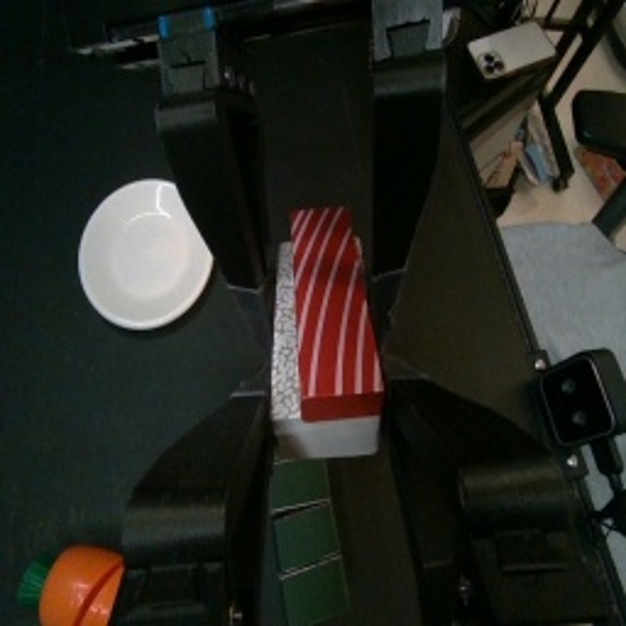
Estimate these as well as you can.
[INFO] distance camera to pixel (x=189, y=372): 11.3 inches
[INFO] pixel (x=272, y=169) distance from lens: 14.2 inches
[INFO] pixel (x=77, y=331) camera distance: 11.2 inches
